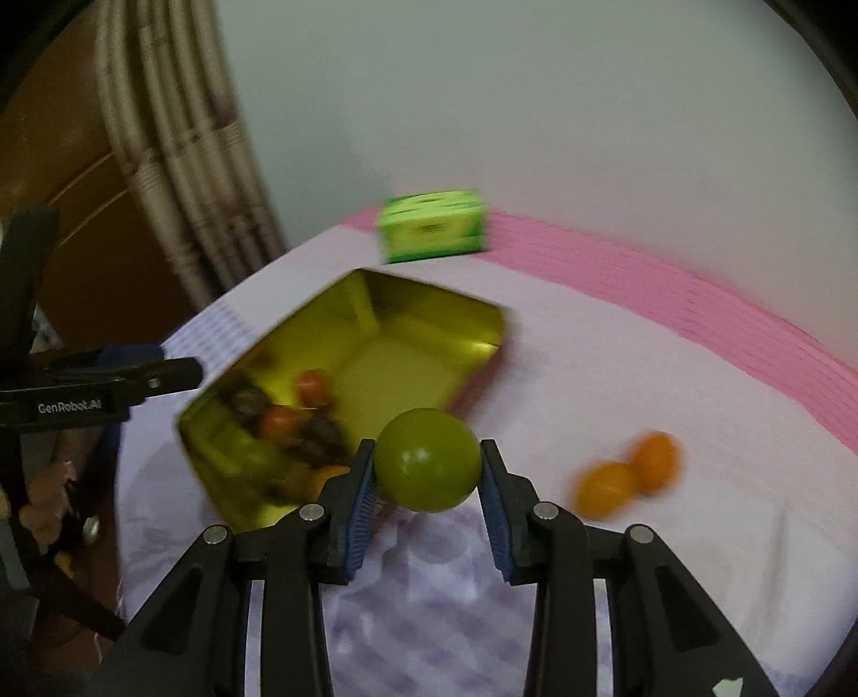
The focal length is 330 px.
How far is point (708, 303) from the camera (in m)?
0.277
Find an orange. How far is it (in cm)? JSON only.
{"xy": [657, 455], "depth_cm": 15.9}
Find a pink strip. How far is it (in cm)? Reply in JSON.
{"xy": [671, 296], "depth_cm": 29.5}
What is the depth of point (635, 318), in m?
0.282
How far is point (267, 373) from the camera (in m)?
0.287
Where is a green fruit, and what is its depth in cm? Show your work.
Location: (427, 453)
Edge pixels: (374, 460), (481, 460)
Size in pixels = 481 - 374 = 107 px
Physical size ≈ 3.4 cm
Depth = focal length * physical size / size in pixels = 330 * 3.4 / 107 = 10.5 cm
